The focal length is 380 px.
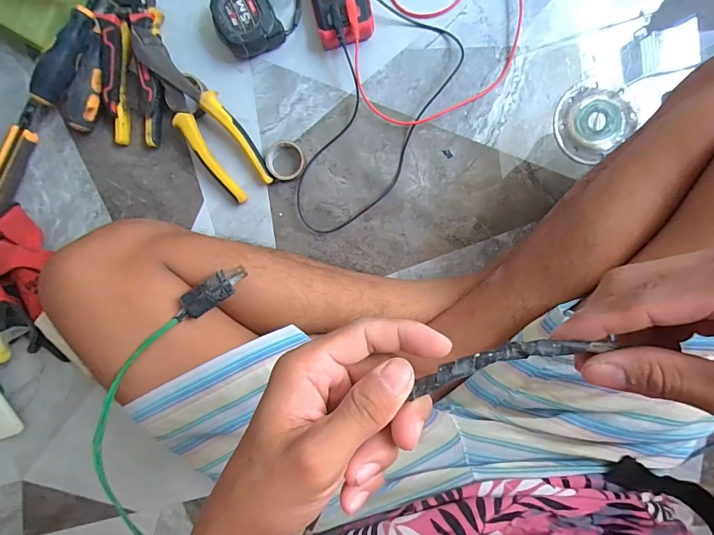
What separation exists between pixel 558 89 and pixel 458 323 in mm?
287

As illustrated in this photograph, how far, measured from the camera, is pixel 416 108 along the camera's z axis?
1.416 ft

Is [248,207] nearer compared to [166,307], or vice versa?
[166,307]

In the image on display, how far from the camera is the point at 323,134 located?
44.2 centimetres

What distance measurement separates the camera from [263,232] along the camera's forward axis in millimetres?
459

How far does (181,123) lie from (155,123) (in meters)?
0.042

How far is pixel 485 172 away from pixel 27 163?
0.546m

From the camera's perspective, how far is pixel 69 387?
0.492 metres

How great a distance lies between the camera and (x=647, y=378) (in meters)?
0.166

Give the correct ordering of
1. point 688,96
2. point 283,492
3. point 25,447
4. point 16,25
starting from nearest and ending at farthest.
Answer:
1. point 283,492
2. point 688,96
3. point 16,25
4. point 25,447

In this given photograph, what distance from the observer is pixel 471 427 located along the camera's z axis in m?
0.329

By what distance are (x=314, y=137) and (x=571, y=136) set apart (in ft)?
0.963

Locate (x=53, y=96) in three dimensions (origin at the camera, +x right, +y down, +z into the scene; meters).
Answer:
(-0.336, -0.189, 0.420)

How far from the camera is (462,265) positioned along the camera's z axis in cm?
45.5

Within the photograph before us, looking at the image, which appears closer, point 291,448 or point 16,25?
point 291,448

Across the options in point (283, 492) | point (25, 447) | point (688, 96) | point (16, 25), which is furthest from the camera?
point (25, 447)

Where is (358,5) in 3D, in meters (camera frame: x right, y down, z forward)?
(0.002, -0.274, 0.398)

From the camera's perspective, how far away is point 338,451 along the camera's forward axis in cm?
16.2

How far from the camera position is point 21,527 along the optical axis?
1.692 feet

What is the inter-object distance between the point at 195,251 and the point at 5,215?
0.912 ft

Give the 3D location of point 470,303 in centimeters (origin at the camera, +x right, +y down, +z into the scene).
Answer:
(11.5, 3.6, 38.6)

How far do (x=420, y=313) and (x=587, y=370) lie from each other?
0.742 feet

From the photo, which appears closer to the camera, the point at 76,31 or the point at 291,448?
the point at 291,448
